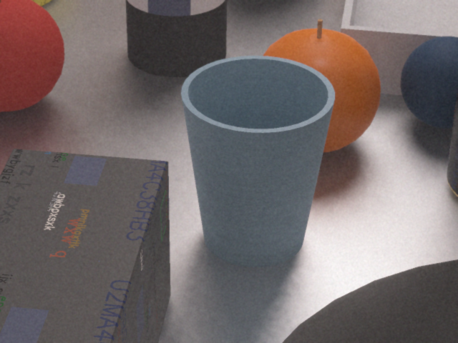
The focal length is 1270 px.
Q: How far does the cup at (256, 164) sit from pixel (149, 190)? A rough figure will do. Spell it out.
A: six centimetres
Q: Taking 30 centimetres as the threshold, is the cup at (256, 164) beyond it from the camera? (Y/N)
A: Y
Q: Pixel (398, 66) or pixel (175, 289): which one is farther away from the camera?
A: pixel (398, 66)
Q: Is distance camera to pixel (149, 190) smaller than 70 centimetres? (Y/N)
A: Y
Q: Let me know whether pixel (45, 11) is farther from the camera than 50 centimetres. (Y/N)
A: Y
